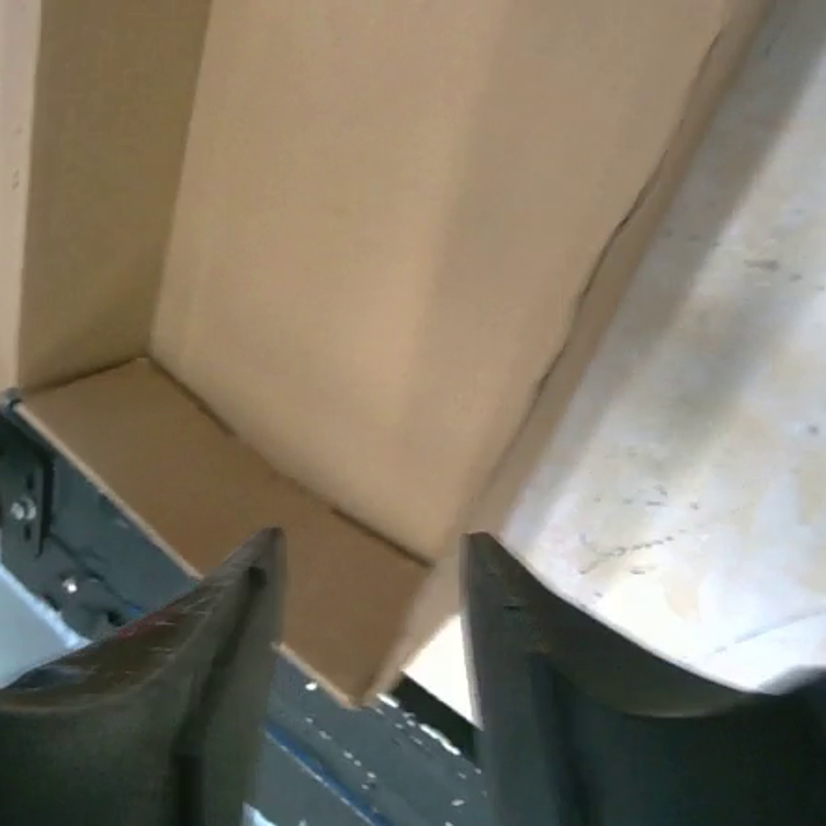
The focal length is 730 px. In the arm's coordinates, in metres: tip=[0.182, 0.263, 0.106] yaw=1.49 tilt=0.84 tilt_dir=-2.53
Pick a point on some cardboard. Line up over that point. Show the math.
Cardboard: at (295, 260)
Going straight down, the gripper lands at: (550, 453)
Gap right in the image ≈ -0.098 m
Gap up in the image ≈ 0.056 m
Image right, in the arm's axes = (cos(yaw), sin(yaw)) = (cos(1.49), sin(1.49)) = (0.081, 0.997)
Image up, in the arm's axes = (-sin(yaw), cos(yaw)) = (-0.997, 0.081)
Move = gap right × image right + gap up × image up = -0.098 × (0.081, 0.997) + 0.056 × (-0.997, 0.081) = (-0.064, -0.093) m
New position = tip + move = (0.182, 0.263) + (-0.064, -0.093) = (0.118, 0.170) m
Length of the move = √((-0.064)² + (-0.093)²) = 0.113 m
Lined up already (within 0.02 m)? 0.113 ≥ 0.02, so no
